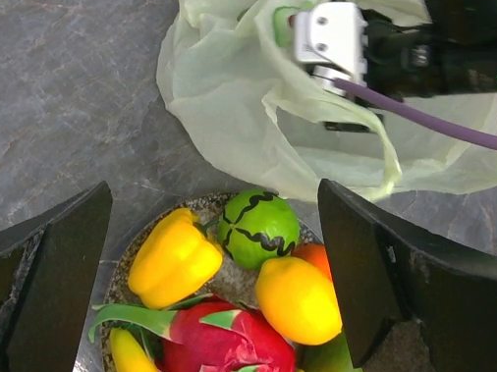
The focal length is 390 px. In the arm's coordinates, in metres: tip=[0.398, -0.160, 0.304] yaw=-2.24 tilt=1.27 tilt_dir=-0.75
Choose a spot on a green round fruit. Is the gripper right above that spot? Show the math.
Green round fruit: pixel (258, 225)
Where the gripper would land: (157, 250)
Gap right in the image ≈ 0.093 m
Gap up in the image ≈ 0.024 m
Image right, in the arm's axes = (cos(yaw), sin(yaw)) = (cos(-2.24), sin(-2.24)) = (-0.620, -0.784)
Image up, in the arm's axes = (-sin(yaw), cos(yaw)) = (0.784, -0.620)
Move = gap right × image right + gap up × image up = 0.093 × (-0.620, -0.784) + 0.024 × (0.784, -0.620) = (-0.039, -0.088) m
Goal = tip + move = (0.398, -0.160) + (-0.039, -0.088) = (0.359, -0.248) m
Length of the move = √((-0.039)² + (-0.088)²) = 0.096 m
Lined up (within 0.02 m)? 0.096 ≥ 0.02, so no
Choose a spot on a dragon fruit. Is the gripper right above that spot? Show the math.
Dragon fruit: pixel (213, 338)
Where the gripper would land: (157, 250)
Gap right in the image ≈ 0.049 m
Gap up in the image ≈ -0.071 m
Image right, in the arm's axes = (cos(yaw), sin(yaw)) = (cos(-2.24), sin(-2.24)) = (-0.620, -0.784)
Image up, in the arm's axes = (-sin(yaw), cos(yaw)) = (0.784, -0.620)
Move = gap right × image right + gap up × image up = 0.049 × (-0.620, -0.784) + (-0.071) × (0.784, -0.620) = (-0.086, 0.006) m
Goal = tip + move = (0.398, -0.160) + (-0.086, 0.006) = (0.312, -0.154) m
Length of the move = √((-0.086)² + 0.006²) = 0.086 m
Lined up (within 0.02 m)? 0.086 ≥ 0.02, so no
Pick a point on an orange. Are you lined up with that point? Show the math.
Orange: pixel (313, 253)
Where the gripper would land: (157, 250)
Gap right in the image ≈ 0.166 m
Gap up in the image ≈ 0.003 m
Image right, in the arm's axes = (cos(yaw), sin(yaw)) = (cos(-2.24), sin(-2.24)) = (-0.620, -0.784)
Image up, in the arm's axes = (-sin(yaw), cos(yaw)) = (0.784, -0.620)
Move = gap right × image right + gap up × image up = 0.166 × (-0.620, -0.784) + 0.003 × (0.784, -0.620) = (-0.101, -0.132) m
Goal = tip + move = (0.398, -0.160) + (-0.101, -0.132) = (0.297, -0.292) m
Length of the move = √((-0.101)² + (-0.132)²) = 0.166 m
Lined up (within 0.02 m)? 0.166 ≥ 0.02, so no
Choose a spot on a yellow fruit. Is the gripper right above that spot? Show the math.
Yellow fruit: pixel (296, 297)
Where the gripper would land: (157, 250)
Gap right in the image ≈ 0.118 m
Gap up in the image ≈ -0.040 m
Image right, in the arm's axes = (cos(yaw), sin(yaw)) = (cos(-2.24), sin(-2.24)) = (-0.620, -0.784)
Image up, in the arm's axes = (-sin(yaw), cos(yaw)) = (0.784, -0.620)
Move = gap right × image right + gap up × image up = 0.118 × (-0.620, -0.784) + (-0.040) × (0.784, -0.620) = (-0.105, -0.068) m
Goal = tip + move = (0.398, -0.160) + (-0.105, -0.068) = (0.293, -0.228) m
Length of the move = √((-0.105)² + (-0.068)²) = 0.125 m
Lined up (within 0.02 m)? 0.125 ≥ 0.02, so no
